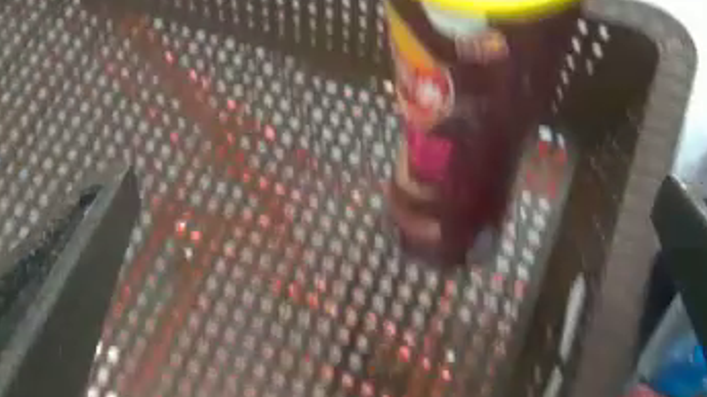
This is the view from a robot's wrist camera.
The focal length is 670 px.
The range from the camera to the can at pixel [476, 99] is 19cm.
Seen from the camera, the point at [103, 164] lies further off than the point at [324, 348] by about 6cm.
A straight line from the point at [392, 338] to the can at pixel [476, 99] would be 19cm long.
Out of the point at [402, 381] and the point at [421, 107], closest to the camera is the point at [421, 107].
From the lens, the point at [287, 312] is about 36cm away.
